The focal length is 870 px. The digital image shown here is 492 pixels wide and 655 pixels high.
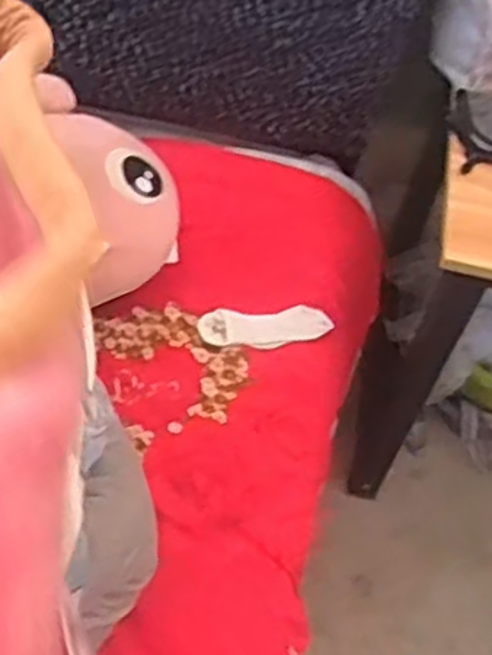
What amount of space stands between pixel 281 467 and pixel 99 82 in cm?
65.1

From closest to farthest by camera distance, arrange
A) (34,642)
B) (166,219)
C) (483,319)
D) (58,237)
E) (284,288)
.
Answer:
(34,642), (58,237), (166,219), (284,288), (483,319)

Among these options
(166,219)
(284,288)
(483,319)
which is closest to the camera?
(166,219)

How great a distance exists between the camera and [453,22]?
1.317 m

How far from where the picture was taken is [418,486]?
6.140 ft

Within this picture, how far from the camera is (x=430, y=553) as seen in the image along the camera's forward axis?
1.869m

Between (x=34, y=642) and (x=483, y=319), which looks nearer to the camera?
(x=34, y=642)

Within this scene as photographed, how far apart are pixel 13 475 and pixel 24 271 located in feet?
0.532

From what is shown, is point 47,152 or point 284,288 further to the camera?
point 284,288

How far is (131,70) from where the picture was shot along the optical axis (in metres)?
1.344

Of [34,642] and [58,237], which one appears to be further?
[58,237]

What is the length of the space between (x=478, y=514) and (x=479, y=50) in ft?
3.273

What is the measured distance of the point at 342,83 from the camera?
1.338 m

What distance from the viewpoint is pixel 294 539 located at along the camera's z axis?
1.146 meters

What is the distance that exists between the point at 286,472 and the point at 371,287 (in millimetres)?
438

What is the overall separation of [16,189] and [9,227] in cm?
3.8

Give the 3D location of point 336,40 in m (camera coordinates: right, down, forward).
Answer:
(0.119, -0.392, 1.280)

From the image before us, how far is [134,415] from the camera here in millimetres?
1176

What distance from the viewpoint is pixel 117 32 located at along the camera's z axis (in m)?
1.302

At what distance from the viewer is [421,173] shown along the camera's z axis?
172.9 centimetres

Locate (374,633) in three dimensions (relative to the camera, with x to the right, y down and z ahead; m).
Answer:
(0.246, 0.595, 1.682)

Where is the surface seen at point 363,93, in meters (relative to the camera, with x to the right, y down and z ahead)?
(0.166, -0.339, 1.365)

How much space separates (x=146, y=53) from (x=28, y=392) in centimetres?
85.7
